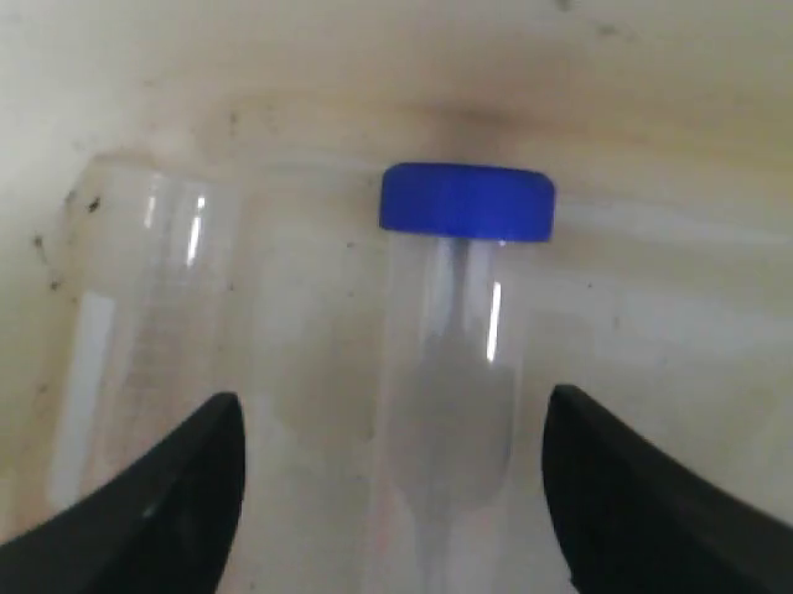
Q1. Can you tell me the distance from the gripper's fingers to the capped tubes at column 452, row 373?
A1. approx. 28 mm

